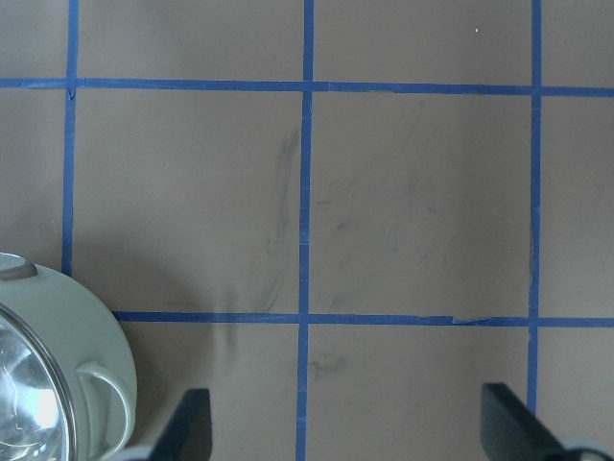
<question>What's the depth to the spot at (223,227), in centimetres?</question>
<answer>45.3cm</answer>
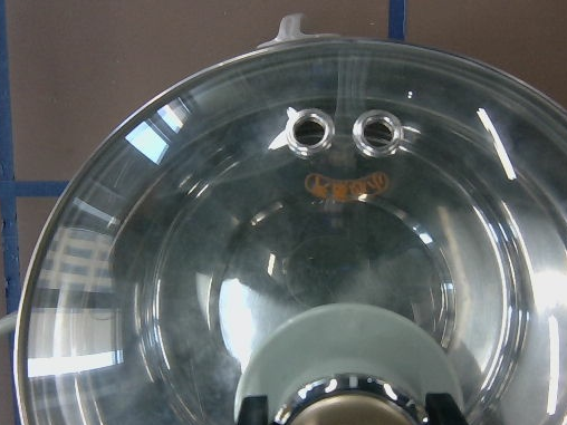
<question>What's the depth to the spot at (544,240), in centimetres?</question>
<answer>22.2cm</answer>
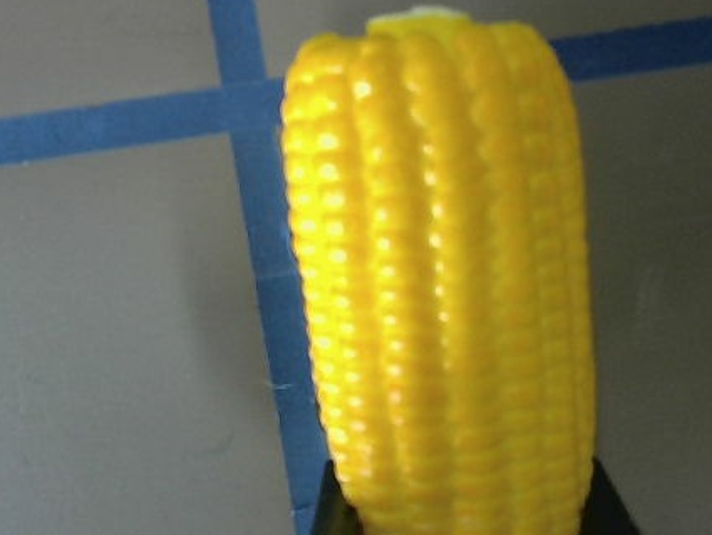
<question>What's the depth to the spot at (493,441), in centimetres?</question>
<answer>12.3cm</answer>
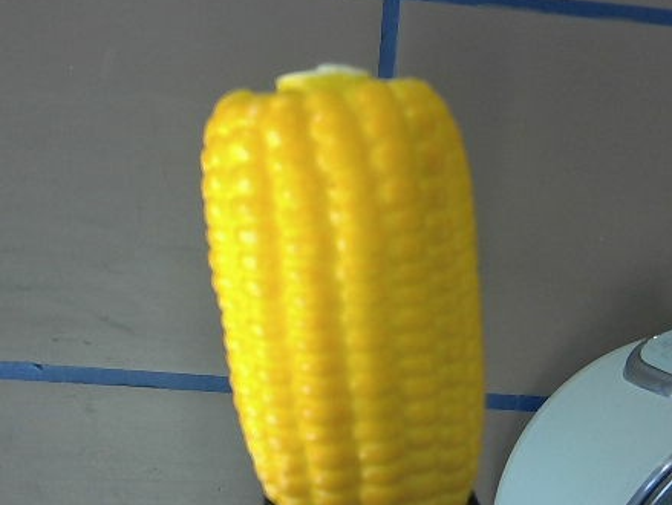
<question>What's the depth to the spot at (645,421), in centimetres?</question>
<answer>33.2cm</answer>
